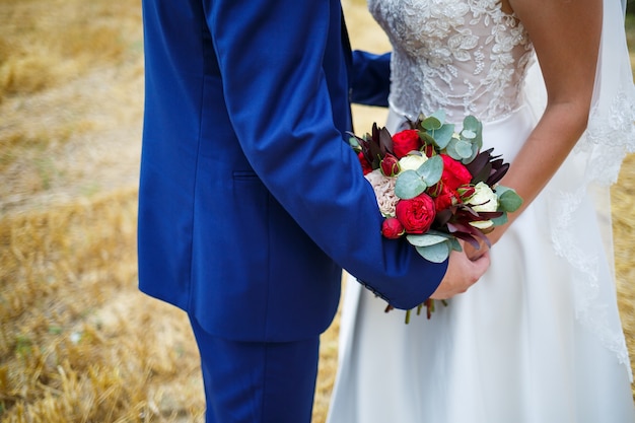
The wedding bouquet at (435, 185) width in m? 0.26
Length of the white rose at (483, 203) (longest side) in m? 0.07
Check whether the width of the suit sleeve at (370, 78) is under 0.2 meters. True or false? True.
